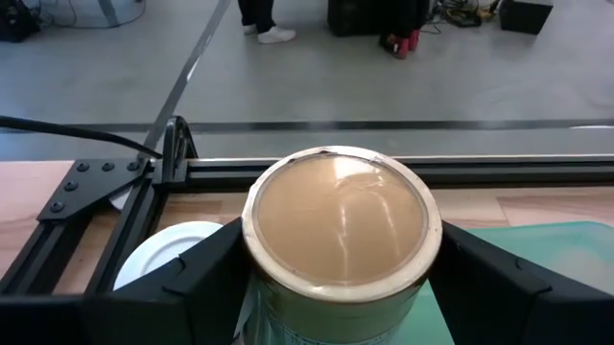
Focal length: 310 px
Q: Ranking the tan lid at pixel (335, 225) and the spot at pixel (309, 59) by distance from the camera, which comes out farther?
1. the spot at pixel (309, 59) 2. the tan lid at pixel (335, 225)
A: 1.
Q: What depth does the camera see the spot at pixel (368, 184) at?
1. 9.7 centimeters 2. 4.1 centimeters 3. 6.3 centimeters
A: 1.
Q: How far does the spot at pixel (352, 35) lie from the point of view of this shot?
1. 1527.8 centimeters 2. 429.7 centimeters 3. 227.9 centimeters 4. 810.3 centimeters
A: 3.
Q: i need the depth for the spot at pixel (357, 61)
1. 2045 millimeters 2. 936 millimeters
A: 1.
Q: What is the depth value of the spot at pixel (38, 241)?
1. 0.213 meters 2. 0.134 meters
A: 1.
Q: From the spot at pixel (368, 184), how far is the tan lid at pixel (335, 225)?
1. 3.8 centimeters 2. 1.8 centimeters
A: 2.
